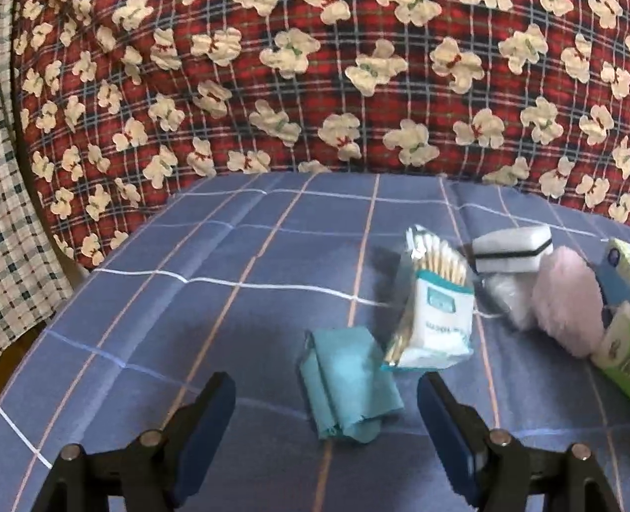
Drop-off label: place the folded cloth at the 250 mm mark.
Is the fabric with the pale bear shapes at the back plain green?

No, it's red and dark plaid.

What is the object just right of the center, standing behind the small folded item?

A pack of cotton swabs.

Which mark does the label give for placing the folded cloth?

The label says to place it at the 250 mm mark.

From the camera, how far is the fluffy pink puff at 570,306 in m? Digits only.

0.133

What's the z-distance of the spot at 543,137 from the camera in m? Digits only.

0.316

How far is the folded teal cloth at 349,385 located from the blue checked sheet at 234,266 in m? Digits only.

0.150

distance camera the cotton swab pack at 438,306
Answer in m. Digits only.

0.143

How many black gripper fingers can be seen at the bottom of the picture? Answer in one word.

Two

